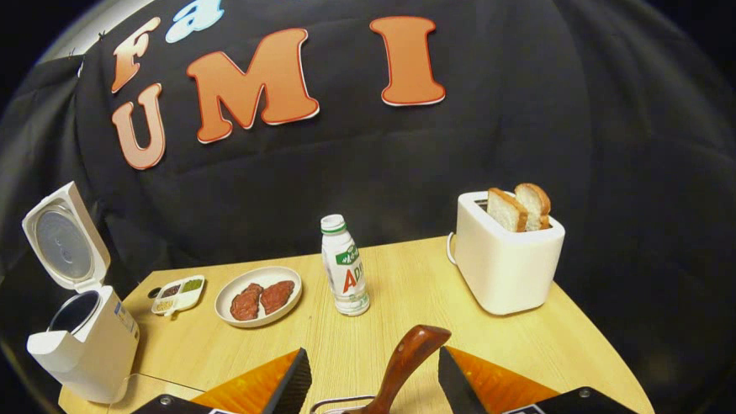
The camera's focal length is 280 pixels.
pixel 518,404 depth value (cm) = 6
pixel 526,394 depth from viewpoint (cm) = 7
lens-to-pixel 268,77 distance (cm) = 56
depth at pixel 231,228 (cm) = 73
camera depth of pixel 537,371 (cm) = 24
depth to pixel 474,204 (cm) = 44
